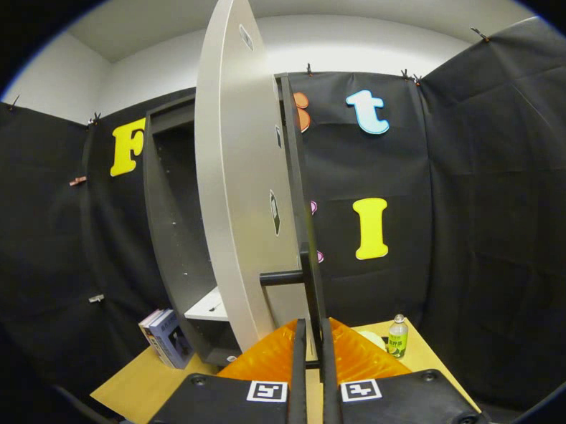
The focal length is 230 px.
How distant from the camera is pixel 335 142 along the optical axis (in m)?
0.295

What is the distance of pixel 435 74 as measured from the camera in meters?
0.233

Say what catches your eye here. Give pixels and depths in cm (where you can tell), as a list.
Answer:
- shoe cabinet [172,205]: 17.5 cm
- small green-labelled bottle [397,336]: 16.2 cm
- wooden table [151,384]
- dark bar handle [308,276]
- pale shelf [208,309]: 16.8 cm

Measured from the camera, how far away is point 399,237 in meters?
0.295

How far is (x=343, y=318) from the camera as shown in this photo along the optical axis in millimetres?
309

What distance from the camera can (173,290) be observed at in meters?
0.159

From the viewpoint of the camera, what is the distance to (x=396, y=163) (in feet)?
0.949

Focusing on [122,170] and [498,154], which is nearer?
[498,154]

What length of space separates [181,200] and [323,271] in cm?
21.2

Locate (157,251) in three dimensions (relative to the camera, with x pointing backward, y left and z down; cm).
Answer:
(-15.4, 9.3, 3.1)

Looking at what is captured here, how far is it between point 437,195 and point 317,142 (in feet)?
0.620

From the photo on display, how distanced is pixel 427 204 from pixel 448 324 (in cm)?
21.6

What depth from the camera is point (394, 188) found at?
0.291 metres

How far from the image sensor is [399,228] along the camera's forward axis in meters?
0.294

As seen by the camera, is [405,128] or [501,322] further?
[405,128]

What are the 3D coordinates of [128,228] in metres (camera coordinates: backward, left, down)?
(-0.293, 0.229, 0.024)

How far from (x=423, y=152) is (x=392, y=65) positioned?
187mm
